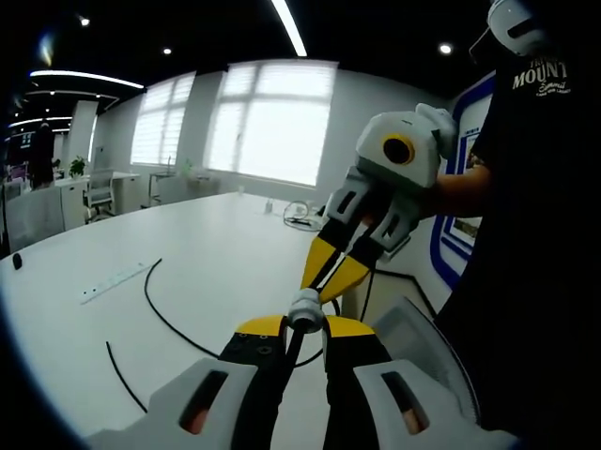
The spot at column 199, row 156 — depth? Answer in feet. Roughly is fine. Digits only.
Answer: 9
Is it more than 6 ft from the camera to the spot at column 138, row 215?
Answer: No.
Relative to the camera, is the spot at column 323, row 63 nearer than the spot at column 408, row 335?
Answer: No.
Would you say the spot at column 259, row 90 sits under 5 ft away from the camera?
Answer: No.
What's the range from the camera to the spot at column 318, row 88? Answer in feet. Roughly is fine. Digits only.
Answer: 7
